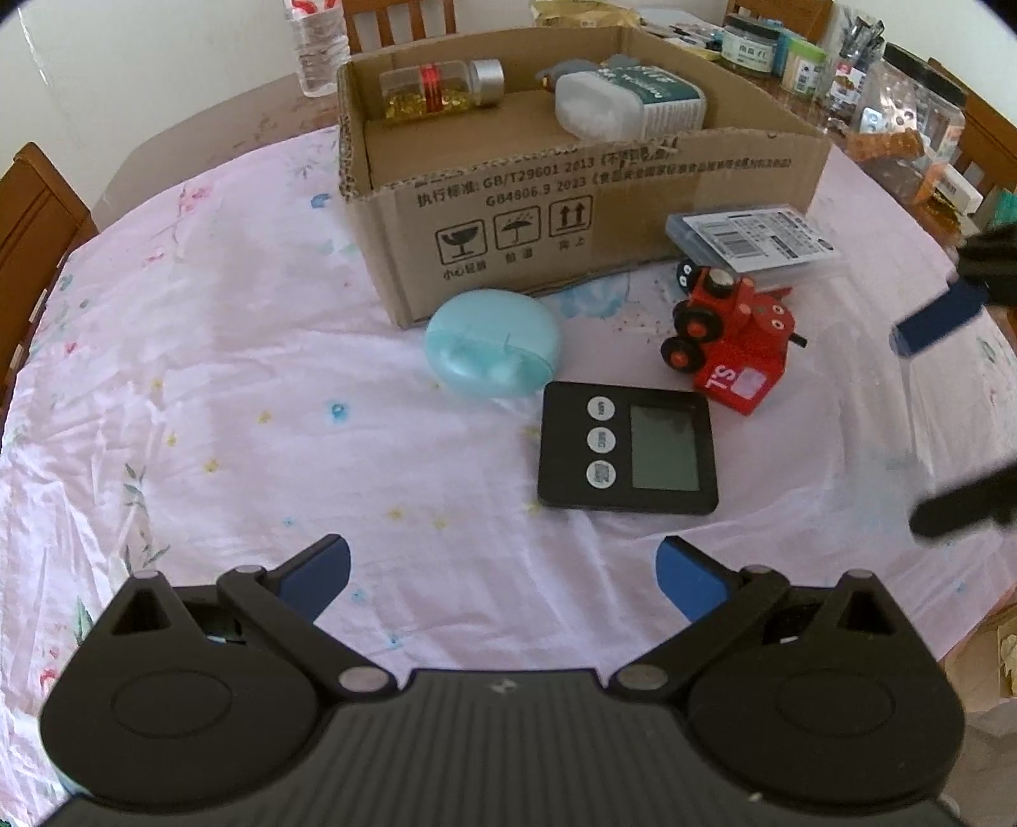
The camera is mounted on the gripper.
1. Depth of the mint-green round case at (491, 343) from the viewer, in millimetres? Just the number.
183
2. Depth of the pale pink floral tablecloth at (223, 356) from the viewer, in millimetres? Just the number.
212
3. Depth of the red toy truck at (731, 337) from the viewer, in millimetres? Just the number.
161
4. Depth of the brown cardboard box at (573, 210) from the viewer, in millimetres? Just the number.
183
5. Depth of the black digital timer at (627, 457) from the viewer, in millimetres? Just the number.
171
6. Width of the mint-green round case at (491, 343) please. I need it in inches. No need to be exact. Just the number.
2
